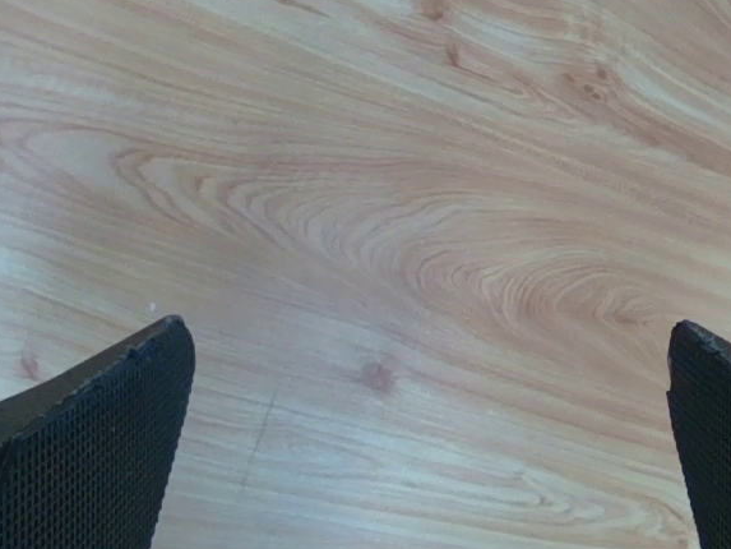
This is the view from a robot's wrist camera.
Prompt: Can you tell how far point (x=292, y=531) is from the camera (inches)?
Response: It's about 13.4in away.

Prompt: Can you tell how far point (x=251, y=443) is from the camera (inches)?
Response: It's about 13.1in away.

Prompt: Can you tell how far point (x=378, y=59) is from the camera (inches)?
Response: It's about 13.5in away.

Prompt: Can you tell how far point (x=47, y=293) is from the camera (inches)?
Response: It's about 12.0in away.

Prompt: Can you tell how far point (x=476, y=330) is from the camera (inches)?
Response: It's about 14.3in away.

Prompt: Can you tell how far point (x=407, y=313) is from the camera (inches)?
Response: It's about 13.9in away.

